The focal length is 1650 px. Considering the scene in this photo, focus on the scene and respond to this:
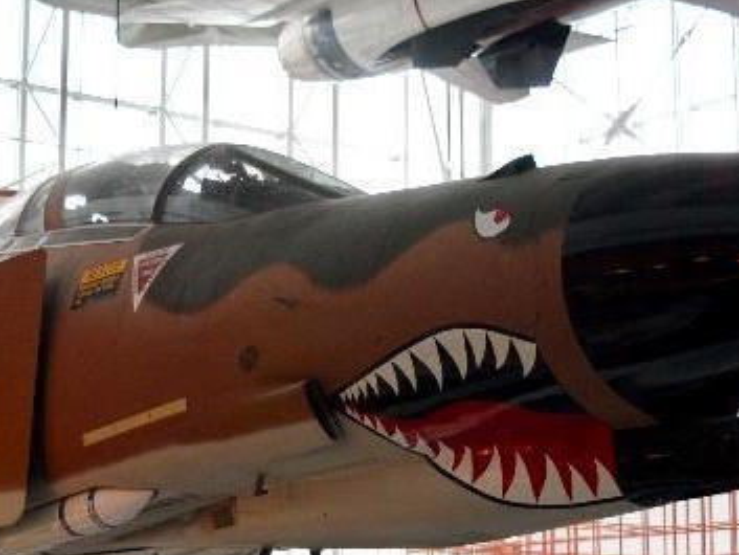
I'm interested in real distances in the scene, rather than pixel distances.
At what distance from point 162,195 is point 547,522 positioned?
1.65m

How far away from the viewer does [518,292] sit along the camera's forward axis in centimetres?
342

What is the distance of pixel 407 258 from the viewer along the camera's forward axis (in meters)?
3.72

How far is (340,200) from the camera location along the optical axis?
441 centimetres

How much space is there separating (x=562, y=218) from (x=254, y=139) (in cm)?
2235

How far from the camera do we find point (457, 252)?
11.8ft

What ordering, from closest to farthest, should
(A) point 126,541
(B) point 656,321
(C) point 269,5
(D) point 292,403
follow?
(B) point 656,321
(D) point 292,403
(A) point 126,541
(C) point 269,5

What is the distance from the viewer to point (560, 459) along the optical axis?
3509 millimetres

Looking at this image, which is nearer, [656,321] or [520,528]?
[656,321]

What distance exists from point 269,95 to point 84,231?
844 inches

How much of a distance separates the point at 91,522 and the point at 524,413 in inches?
57.7

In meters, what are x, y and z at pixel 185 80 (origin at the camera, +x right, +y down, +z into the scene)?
(-2.79, -2.98, 25.10)

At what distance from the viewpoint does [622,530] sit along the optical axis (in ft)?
51.1

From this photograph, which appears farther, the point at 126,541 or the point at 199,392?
the point at 126,541

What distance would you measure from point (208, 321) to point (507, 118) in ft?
72.8

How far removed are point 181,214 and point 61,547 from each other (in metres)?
1.07

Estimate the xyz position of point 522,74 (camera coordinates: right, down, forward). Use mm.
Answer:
(1333, -1771, 14451)

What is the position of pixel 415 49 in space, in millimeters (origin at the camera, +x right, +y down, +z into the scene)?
(398, -1973, 14323)

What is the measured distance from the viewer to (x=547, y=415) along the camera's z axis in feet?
11.4

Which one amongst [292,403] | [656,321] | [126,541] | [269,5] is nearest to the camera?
[656,321]

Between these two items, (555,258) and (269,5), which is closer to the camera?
(555,258)

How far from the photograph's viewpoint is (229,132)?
25369mm

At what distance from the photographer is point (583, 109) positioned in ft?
83.1
